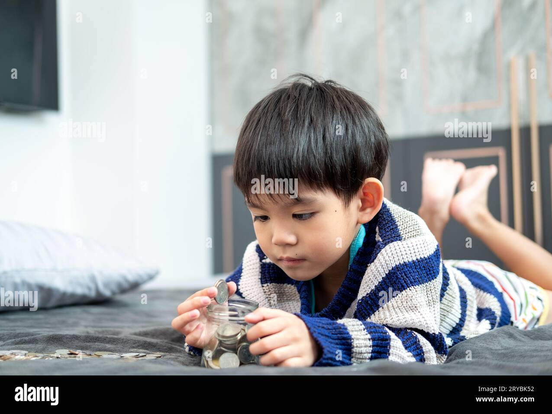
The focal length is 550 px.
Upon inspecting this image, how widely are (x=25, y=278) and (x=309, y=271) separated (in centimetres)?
73

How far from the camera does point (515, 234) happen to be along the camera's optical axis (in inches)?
62.6

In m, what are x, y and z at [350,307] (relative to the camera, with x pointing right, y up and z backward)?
(0.13, -0.17, -0.93)

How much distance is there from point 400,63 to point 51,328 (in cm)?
204

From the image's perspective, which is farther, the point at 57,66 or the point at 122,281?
the point at 57,66

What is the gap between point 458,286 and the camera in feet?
3.54

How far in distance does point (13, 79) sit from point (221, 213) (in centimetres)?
127

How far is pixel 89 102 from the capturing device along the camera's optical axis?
8.55ft

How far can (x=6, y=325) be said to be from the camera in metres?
1.15

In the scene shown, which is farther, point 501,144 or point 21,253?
point 501,144

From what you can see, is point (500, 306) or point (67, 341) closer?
point (67, 341)

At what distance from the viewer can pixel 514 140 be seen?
7.85 ft

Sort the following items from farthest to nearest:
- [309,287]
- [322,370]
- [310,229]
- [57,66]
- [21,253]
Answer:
[57,66], [21,253], [309,287], [310,229], [322,370]

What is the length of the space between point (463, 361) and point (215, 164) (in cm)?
238

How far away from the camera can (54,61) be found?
2355 millimetres

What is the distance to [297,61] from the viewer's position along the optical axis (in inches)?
112

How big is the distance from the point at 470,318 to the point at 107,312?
2.81 feet

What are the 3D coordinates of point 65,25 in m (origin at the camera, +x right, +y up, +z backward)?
(-0.99, 0.85, -2.59)

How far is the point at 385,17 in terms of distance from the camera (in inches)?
104

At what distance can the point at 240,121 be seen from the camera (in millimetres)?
2996

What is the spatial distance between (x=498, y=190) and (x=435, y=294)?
1.75 m

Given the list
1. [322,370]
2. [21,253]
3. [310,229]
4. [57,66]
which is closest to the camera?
[322,370]
